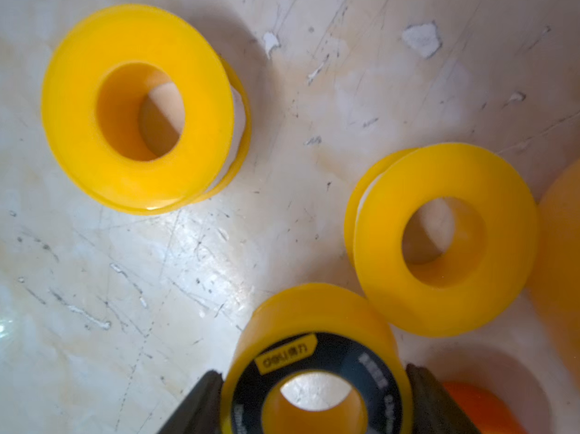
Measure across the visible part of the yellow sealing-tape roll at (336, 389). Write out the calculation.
Actual span ~ 5.1 cm
Edge pixels: (223, 388), (411, 390)
Span in the image = sqrt((411 - 223)**2 + (390 - 388)**2) = 188 px
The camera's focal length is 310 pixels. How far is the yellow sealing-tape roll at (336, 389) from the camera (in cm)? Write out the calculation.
Distance = focal length * actual span / span in the image = 310 * 5.1 / 188 = 8.4 cm
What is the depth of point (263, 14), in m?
0.114
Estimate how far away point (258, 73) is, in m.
0.117
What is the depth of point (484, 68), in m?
0.116
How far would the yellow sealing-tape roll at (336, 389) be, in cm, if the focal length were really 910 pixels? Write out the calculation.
Distance = focal length * actual span / span in the image = 910 * 5.1 / 188 = 24.7 cm
